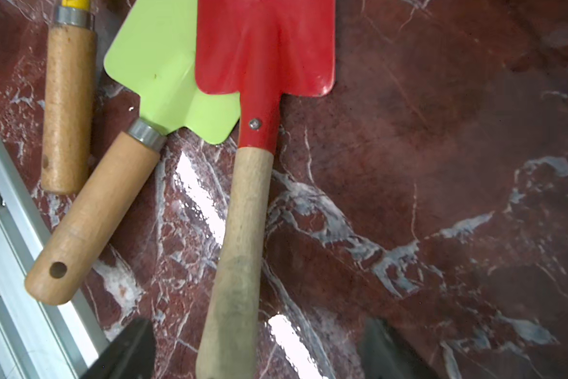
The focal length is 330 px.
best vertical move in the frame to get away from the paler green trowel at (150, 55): down
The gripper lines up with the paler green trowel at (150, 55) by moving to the left.
